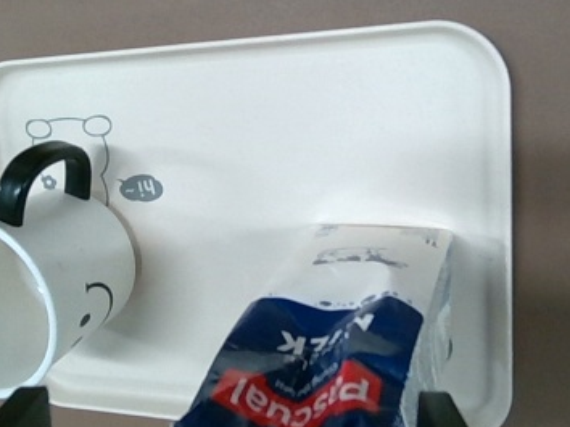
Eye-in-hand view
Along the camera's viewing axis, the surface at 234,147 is 13.4 inches out.
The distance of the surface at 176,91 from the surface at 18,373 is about 6.6 inches.
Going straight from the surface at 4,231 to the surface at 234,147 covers 4.8 inches.
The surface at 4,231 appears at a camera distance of 11.5 inches.
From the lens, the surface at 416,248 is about 11.0 inches away.
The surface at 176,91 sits 13.4 inches from the camera.
